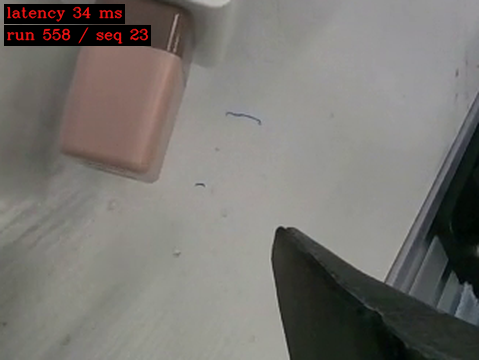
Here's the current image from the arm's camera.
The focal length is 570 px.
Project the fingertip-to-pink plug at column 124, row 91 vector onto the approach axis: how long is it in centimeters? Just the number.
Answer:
2.6
